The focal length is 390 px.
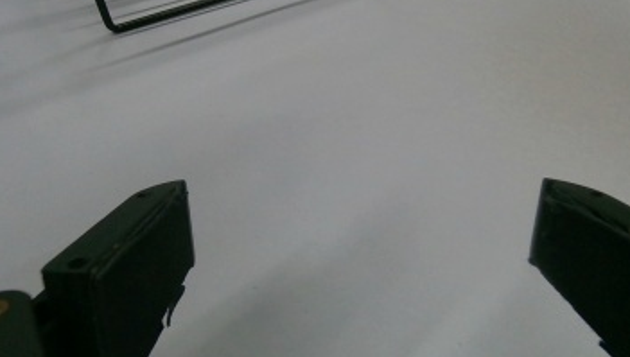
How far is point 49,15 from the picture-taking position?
0.220 meters

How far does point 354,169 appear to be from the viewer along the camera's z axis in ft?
0.571

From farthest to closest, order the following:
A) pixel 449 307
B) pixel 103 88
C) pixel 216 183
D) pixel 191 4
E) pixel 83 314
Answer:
1. pixel 191 4
2. pixel 103 88
3. pixel 216 183
4. pixel 449 307
5. pixel 83 314

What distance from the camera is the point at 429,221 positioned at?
0.161 meters

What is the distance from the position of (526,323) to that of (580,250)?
0.078 m

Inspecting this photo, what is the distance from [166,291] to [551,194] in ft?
0.278

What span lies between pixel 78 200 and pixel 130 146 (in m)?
0.031

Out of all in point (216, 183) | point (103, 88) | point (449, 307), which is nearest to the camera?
point (449, 307)

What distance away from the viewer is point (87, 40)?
0.210m

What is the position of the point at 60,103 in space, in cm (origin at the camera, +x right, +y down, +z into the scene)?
(-11.8, -3.5, 18.1)

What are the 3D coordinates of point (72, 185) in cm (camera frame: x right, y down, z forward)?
(-9.6, 0.3, 15.5)

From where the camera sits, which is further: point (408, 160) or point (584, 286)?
point (408, 160)

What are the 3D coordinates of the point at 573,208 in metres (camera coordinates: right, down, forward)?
(0.051, 0.006, 0.077)

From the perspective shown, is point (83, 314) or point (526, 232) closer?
point (83, 314)

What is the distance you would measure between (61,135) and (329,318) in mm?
138

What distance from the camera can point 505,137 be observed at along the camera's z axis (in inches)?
7.75

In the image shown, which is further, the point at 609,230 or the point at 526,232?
the point at 526,232

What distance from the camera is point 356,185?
168 millimetres

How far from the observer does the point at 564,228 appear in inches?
3.09

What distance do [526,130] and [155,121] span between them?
0.610 feet

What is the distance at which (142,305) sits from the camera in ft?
0.243

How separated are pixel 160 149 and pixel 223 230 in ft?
0.165

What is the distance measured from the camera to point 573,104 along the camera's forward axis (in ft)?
0.718
